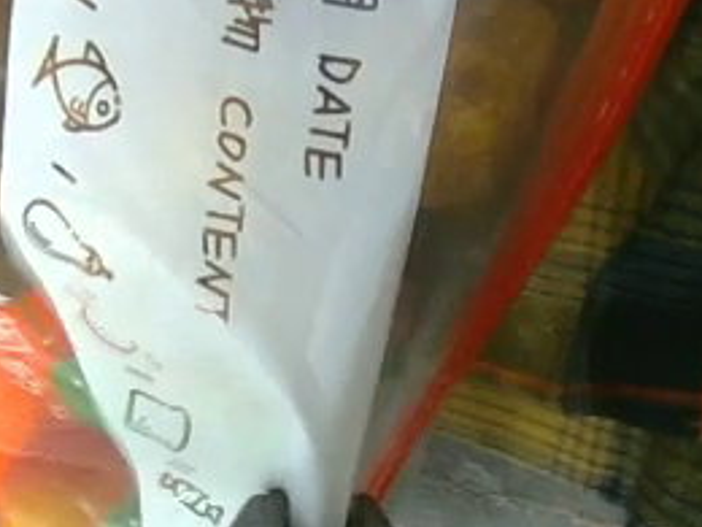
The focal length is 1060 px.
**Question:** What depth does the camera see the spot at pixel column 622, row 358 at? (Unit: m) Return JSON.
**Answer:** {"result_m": 0.154}

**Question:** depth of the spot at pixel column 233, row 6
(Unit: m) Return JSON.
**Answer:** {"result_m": 0.113}

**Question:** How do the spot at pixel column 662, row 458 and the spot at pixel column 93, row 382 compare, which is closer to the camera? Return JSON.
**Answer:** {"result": "spot at pixel column 93, row 382"}

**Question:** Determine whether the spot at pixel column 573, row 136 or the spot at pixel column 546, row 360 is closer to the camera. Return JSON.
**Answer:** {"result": "spot at pixel column 573, row 136"}

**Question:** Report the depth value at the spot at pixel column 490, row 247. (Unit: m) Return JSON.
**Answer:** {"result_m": 0.133}

